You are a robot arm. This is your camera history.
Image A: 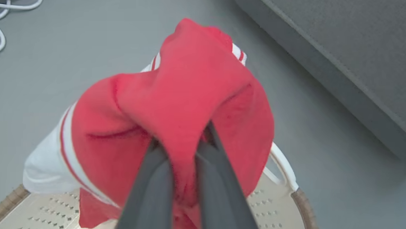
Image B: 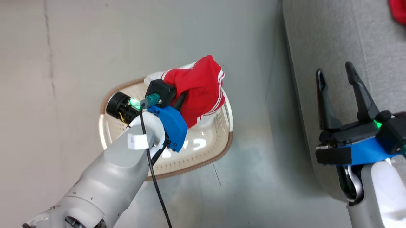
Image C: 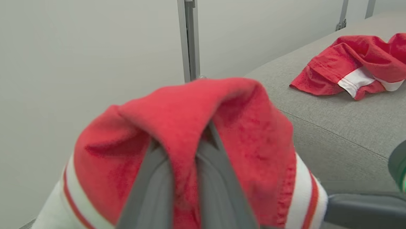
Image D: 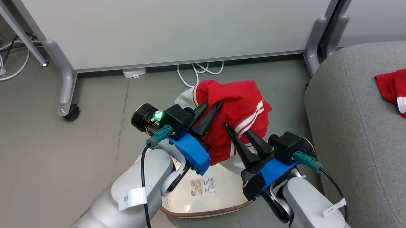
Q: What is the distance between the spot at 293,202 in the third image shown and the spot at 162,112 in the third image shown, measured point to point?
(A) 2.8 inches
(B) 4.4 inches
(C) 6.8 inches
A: (A)
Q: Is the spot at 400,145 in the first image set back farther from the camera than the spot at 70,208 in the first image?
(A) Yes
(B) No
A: (A)
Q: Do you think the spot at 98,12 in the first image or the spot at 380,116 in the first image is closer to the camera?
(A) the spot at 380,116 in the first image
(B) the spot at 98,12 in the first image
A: (A)
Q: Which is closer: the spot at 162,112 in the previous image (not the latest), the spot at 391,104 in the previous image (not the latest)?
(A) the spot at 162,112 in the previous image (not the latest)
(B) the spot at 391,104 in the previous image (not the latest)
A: (A)
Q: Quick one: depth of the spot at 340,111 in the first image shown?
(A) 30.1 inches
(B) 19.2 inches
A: (B)
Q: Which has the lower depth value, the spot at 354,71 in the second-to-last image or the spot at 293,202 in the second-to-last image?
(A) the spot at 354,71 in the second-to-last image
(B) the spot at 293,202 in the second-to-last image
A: (B)
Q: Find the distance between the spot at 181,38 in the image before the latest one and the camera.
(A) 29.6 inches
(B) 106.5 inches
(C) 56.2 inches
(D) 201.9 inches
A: (A)
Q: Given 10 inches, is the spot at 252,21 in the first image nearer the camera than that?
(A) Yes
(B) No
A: (B)
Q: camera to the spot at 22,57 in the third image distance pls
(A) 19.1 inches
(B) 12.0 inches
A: (A)
